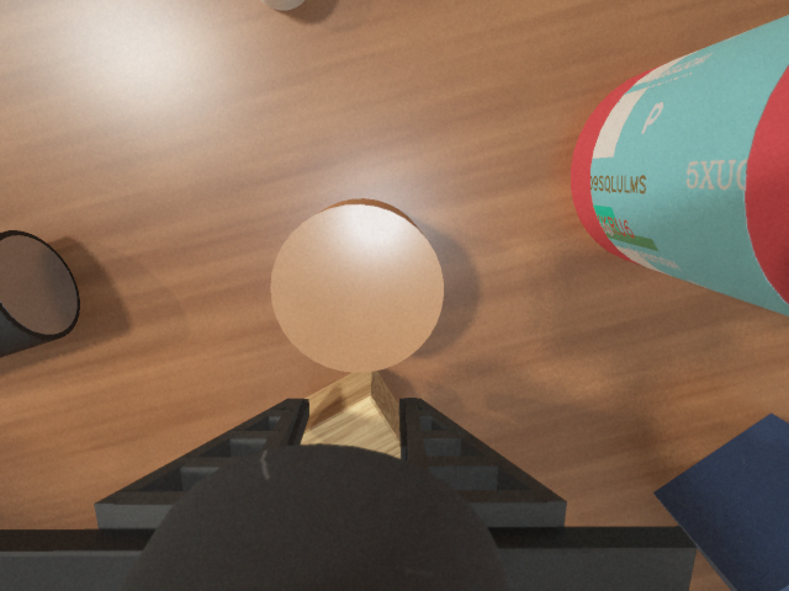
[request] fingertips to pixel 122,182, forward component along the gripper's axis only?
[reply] 0.028 metres
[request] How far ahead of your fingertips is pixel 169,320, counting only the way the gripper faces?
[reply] 0.027 metres
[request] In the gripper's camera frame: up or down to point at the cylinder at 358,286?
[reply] up
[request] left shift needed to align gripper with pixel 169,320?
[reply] yes
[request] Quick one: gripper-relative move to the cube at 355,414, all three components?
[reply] right by 0.000 metres / down by 0.003 metres / forward by 0.000 metres
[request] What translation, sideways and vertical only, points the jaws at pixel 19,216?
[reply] left by 0.105 metres / up by 0.052 metres
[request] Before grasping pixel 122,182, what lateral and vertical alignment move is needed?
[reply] left by 0.072 metres / up by 0.062 metres
